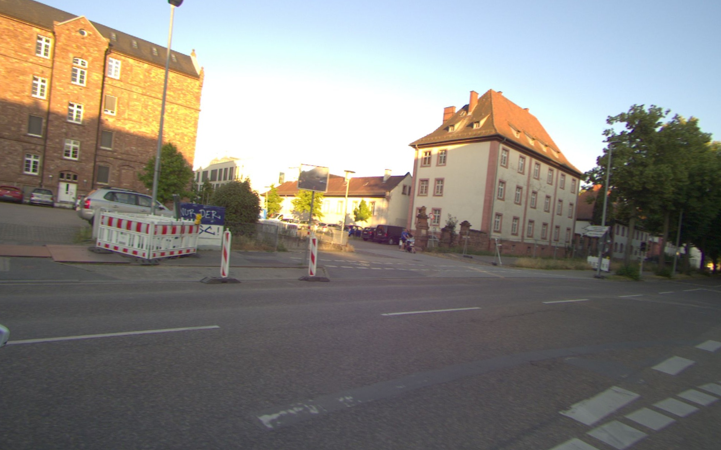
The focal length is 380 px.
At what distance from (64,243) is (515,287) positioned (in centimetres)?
1522

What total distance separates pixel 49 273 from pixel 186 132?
4466cm

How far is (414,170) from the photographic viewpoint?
45.8 metres

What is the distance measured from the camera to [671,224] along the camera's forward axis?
3824 centimetres

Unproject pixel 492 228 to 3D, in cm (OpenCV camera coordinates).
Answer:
(1354, 35, 3848)

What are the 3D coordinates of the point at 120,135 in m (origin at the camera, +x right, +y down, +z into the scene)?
(-27.27, -9.82, 43.50)

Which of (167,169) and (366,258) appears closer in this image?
(366,258)

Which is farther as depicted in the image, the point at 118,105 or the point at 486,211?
the point at 118,105

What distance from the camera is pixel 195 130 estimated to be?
48.4m

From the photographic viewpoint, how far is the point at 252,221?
1758 centimetres

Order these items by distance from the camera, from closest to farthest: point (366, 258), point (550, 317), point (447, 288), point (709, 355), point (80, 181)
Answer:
point (709, 355), point (550, 317), point (447, 288), point (366, 258), point (80, 181)

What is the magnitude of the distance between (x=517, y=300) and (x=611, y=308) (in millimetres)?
3078

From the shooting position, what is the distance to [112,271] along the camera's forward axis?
8867 millimetres

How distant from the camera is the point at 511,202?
40.7m

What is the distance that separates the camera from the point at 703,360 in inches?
243

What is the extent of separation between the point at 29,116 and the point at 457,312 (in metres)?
48.7

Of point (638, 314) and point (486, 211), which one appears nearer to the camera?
point (638, 314)

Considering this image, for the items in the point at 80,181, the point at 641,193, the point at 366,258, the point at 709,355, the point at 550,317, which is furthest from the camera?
the point at 80,181

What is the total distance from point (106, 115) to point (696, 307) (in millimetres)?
51954

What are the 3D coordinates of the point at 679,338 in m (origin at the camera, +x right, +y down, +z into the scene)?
(6.63, 2.27, 7.73)

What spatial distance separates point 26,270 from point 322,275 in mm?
7045

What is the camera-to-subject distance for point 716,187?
33.0 m

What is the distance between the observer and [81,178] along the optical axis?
4096cm
